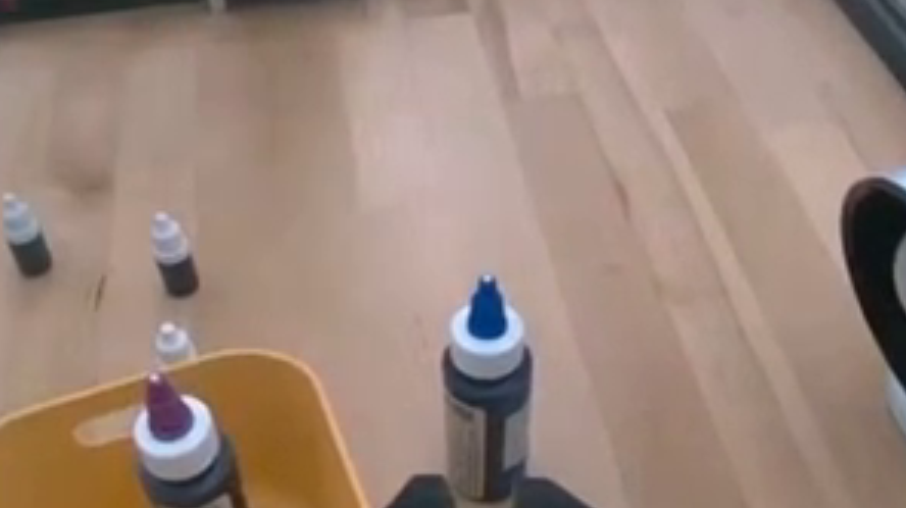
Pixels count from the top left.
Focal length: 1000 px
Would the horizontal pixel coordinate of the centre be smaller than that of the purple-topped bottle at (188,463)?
no

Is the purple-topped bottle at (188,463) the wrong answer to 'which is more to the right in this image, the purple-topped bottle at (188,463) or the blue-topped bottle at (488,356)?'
yes

